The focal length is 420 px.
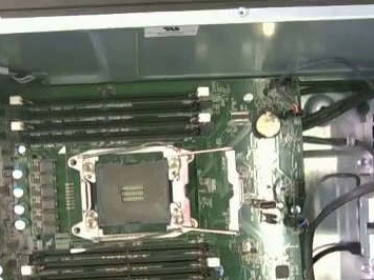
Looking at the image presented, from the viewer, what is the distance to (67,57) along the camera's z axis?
27.2cm

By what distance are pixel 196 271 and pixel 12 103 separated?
0.197 metres

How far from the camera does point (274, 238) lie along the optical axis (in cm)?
34.6

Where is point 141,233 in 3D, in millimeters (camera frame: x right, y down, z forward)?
(-37, 76, 332)

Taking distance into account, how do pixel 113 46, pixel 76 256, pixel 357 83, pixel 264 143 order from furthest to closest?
pixel 357 83, pixel 264 143, pixel 76 256, pixel 113 46

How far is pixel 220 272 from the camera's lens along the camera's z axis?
0.331 metres

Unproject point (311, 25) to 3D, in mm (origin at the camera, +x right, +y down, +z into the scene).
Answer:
(60, -55, 216)

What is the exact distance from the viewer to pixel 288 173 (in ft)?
1.156

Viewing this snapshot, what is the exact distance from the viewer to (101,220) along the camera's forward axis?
329mm

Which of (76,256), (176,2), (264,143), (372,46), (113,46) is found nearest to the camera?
(176,2)

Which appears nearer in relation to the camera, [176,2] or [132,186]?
[176,2]

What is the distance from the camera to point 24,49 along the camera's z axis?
25.4 cm

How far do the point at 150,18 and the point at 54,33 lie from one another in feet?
0.152

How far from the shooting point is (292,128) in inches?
14.05

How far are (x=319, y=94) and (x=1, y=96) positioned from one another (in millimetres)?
270

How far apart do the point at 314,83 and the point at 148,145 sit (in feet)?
0.510

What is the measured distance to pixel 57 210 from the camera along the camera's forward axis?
0.328 meters

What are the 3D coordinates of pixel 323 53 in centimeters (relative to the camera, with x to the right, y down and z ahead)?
(9.4, -5.9, 30.6)

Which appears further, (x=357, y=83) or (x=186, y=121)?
(x=357, y=83)

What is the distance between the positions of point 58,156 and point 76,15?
0.163 m

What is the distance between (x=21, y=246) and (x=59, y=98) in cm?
12.6

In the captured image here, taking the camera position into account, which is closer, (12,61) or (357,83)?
(12,61)

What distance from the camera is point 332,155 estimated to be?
375 mm
